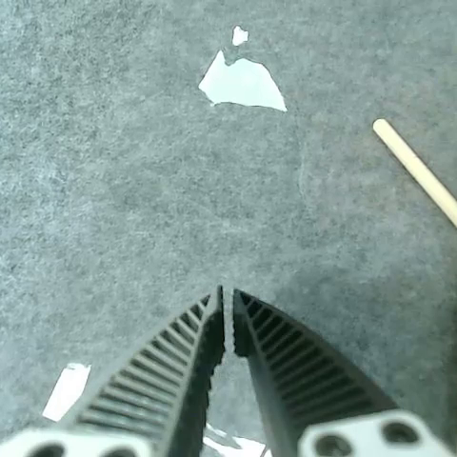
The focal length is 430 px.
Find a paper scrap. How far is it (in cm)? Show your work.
Pixel: (245, 83)
Opposite edges: (204, 76), (275, 83)
Size in the image = sqrt((275 - 204)^2 + (83 - 76)^2) = 71 px
Physical size: about 3.2 cm
Depth = focal length * physical size / size in the image = 430 * 3.2 / 71 = 19.4 cm
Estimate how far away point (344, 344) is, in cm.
15.0
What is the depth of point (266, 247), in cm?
16.5
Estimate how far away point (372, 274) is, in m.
0.154
